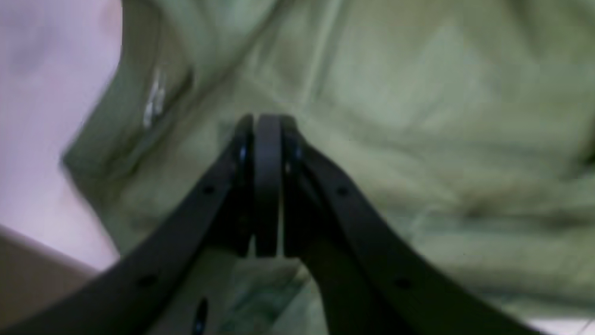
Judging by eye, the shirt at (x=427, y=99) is 8.1 inches from the camera.
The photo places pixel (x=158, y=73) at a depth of 7.6 inches.
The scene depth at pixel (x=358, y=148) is 8.2 inches.
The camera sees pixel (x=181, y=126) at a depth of 8.0 inches.
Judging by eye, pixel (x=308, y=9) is 7.5 inches from the camera.
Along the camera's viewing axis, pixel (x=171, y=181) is 8.0 inches out.
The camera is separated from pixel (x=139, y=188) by 7.9 inches.
